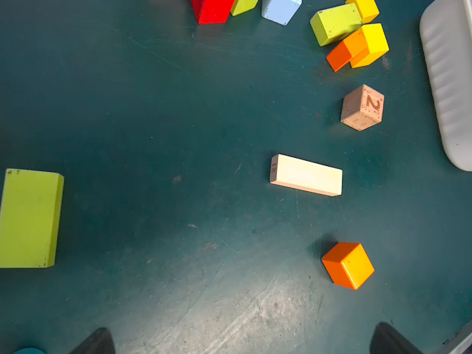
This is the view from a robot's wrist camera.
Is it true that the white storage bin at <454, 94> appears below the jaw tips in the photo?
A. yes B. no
B.
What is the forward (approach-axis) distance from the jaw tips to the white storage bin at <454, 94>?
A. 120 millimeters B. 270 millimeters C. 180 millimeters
B.
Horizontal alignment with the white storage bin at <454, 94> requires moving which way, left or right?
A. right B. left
A.
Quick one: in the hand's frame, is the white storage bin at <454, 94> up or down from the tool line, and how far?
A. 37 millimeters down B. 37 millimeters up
B.
